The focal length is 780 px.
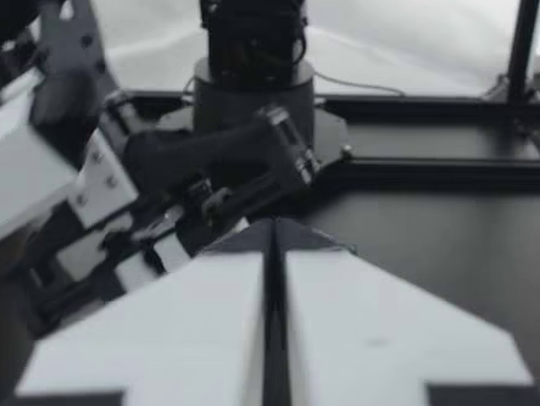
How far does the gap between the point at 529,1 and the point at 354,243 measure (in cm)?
38.5

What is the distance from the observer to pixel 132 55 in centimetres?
106.3

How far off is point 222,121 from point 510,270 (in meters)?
0.30

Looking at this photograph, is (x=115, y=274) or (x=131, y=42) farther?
(x=131, y=42)

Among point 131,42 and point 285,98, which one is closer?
point 285,98

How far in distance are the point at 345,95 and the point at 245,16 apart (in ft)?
0.87

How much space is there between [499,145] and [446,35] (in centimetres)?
20.5

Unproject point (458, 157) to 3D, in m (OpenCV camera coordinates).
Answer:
(0.194, -0.046, 0.796)

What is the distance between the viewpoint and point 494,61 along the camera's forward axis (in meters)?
0.96

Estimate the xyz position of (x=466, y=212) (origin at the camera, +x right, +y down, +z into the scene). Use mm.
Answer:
(185, 9, 730)

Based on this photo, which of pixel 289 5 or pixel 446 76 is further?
pixel 446 76

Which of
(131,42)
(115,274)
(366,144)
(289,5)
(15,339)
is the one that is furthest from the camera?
(131,42)

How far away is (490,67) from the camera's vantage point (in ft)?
3.16

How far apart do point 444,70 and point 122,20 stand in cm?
42.4

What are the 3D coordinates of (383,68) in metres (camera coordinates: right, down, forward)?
(0.149, -0.177, 1.019)

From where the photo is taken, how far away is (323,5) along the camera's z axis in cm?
103.7

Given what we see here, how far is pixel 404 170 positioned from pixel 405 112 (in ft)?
0.51

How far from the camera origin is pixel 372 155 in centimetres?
82.3

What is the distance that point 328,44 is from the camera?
1.08m

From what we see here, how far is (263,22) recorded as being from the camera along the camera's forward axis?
2.282 ft

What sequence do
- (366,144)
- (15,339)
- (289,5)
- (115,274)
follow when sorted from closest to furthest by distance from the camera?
(115,274) < (15,339) < (289,5) < (366,144)

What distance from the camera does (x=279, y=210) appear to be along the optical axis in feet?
2.39

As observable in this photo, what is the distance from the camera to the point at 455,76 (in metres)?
1.00
